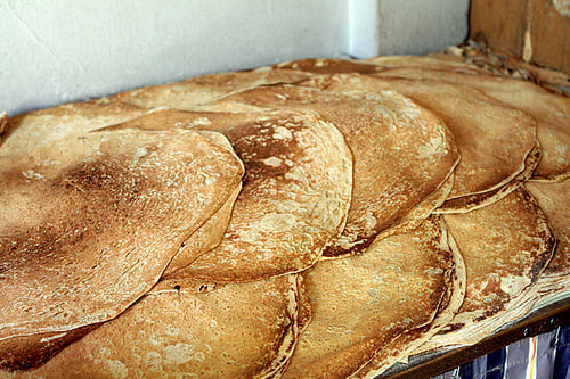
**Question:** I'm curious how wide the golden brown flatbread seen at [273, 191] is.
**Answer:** 0.39 m.

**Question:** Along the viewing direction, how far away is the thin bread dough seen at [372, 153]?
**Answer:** 1.43 m.

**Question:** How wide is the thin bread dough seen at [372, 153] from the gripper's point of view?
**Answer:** 0.38 m.

